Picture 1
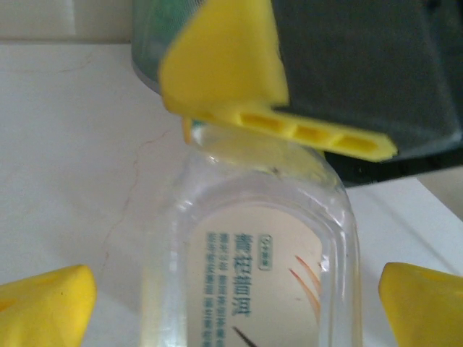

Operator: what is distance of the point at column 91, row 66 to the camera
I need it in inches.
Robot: 16.9 inches
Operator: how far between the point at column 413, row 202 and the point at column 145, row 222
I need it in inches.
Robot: 17.9 inches
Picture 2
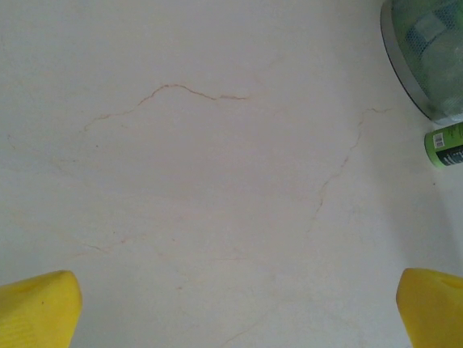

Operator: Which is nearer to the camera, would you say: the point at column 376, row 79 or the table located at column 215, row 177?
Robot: the table located at column 215, row 177
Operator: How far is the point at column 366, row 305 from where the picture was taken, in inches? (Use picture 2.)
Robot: 10.7 inches
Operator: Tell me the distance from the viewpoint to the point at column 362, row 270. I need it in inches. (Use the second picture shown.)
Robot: 11.0 inches
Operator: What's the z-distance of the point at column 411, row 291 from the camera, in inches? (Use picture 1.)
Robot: 3.1 inches
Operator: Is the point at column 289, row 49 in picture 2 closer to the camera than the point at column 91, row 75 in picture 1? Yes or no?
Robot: yes
